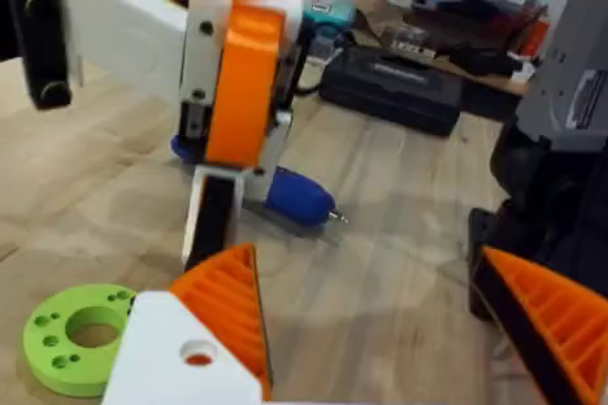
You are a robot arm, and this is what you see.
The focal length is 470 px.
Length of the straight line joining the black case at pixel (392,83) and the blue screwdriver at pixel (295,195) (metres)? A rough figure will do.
0.36 metres
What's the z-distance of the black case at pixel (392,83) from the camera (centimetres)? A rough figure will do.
That's 71 centimetres.
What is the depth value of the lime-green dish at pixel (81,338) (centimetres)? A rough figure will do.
That's 33 centimetres.
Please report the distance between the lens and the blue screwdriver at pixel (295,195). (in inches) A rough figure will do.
It's 18 inches away.
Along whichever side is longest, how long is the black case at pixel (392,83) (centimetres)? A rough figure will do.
close to 21 centimetres
